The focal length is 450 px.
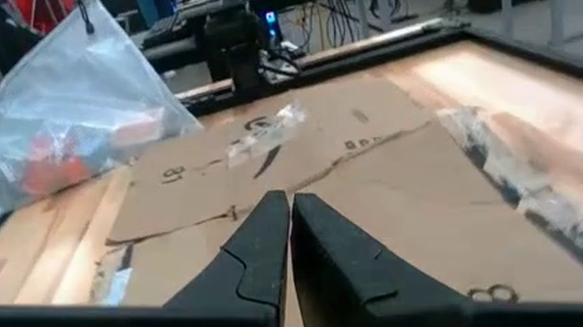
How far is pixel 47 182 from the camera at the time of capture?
1.984 feet

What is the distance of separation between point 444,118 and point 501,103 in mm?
64

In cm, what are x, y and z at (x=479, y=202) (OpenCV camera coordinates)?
(14.6, 3.0, 36.9)

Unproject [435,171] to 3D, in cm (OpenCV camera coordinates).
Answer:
(12.9, 0.6, 42.2)

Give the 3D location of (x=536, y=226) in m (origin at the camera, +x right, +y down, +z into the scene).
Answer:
(0.171, 0.043, 0.333)

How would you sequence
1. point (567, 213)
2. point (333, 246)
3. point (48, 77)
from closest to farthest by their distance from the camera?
point (333, 246) → point (567, 213) → point (48, 77)

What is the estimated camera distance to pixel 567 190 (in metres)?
0.36

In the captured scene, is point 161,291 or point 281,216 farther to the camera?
point 161,291

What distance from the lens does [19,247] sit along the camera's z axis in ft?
1.55

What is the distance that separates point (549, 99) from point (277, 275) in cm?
51.6

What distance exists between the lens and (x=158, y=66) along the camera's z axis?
121.1 cm

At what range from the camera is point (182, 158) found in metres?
0.58

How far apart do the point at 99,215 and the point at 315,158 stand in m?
0.25

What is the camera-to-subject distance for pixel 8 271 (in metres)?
0.43

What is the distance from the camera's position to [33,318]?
0.110ft

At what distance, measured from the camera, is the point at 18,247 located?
0.47 meters

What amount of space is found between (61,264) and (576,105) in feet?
1.76

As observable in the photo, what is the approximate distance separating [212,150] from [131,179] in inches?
4.37

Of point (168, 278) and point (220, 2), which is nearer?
point (168, 278)

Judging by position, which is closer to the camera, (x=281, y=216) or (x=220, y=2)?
(x=281, y=216)

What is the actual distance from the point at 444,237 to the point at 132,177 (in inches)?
15.30

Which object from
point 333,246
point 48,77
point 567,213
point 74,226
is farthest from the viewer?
point 48,77

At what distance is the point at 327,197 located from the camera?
1.392 ft
